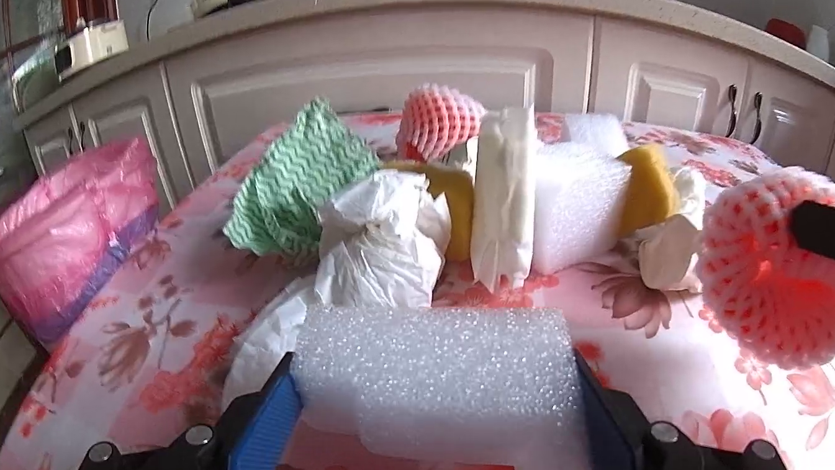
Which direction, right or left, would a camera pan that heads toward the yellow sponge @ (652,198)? Right
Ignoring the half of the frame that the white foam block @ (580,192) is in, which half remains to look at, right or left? Left
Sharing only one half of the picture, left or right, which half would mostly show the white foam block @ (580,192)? Right
